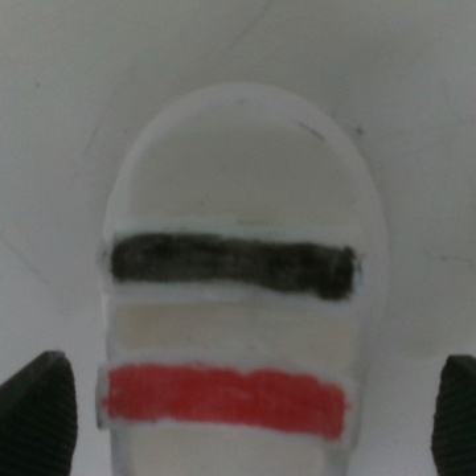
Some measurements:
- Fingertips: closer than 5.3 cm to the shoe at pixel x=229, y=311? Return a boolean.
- true
